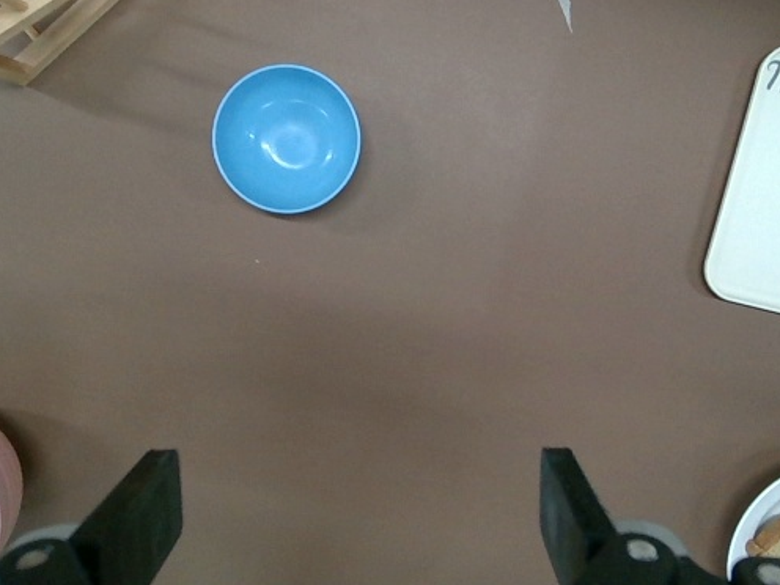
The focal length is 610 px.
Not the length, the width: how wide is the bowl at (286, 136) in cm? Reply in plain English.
The bowl at (286, 136) has a width of 13.4cm.
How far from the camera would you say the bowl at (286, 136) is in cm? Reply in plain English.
The camera is separated from the bowl at (286, 136) by 58.7cm.
